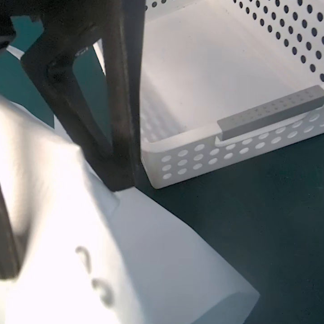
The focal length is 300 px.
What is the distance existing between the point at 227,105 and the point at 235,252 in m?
0.161

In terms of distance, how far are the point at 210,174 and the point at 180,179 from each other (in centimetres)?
3.3

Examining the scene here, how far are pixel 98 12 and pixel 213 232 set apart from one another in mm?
241

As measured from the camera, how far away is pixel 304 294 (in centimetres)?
28.7

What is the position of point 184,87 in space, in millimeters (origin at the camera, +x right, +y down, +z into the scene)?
(24, -90, 414)

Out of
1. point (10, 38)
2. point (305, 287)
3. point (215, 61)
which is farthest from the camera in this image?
point (215, 61)

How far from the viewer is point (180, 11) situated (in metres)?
0.508

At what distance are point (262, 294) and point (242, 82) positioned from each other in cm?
22.5

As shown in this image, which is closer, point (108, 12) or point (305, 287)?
point (108, 12)

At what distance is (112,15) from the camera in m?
0.108

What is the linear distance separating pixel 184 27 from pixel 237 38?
3.04 inches

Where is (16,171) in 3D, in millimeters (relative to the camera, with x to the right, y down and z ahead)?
(-46, 3, 89)

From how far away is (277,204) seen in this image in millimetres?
327

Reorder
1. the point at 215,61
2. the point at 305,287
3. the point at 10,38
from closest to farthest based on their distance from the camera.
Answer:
the point at 10,38 < the point at 305,287 < the point at 215,61

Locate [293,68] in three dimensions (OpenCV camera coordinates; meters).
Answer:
(0.139, -0.101, 0.406)

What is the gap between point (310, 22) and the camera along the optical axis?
36.7 cm

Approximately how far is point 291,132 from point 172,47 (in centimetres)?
20.4

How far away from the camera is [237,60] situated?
0.431 metres

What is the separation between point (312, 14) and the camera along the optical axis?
14.16 inches

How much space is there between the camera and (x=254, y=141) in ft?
1.055

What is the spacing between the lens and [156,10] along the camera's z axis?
0.497 m
